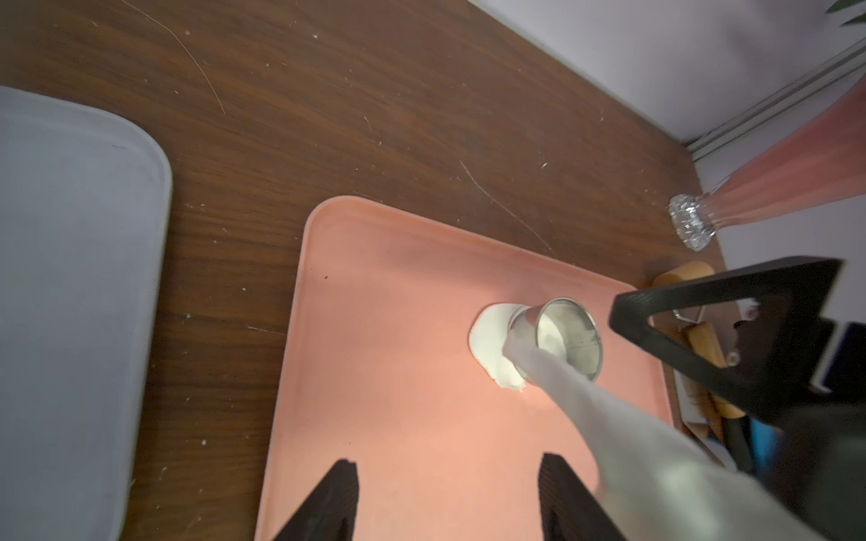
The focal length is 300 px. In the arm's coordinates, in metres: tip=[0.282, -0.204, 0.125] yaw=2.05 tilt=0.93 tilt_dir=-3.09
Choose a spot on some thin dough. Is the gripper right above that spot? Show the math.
Thin dough: at (486, 341)
Where the gripper would land: (346, 435)
Offset right in the image ≈ 0.108 m
Offset up in the image ≈ 0.062 m
Image right, in the arm's axes = (cos(yaw), sin(yaw)) = (cos(2.05), sin(2.05)) = (-0.461, 0.887)
Image up, in the arm's axes = (-sin(yaw), cos(yaw)) = (-0.887, -0.461)
Move = offset right × image right + offset up × image up = 0.108 × (-0.461, 0.887) + 0.062 × (-0.887, -0.461) = (-0.105, 0.067) m
New position = tip + move = (0.282, -0.204) + (-0.105, 0.067) = (0.177, -0.137) m
Length of the move = √((-0.105)² + 0.067²) = 0.125 m
Lined up (within 0.02 m)? 0.125 ≥ 0.02, so no
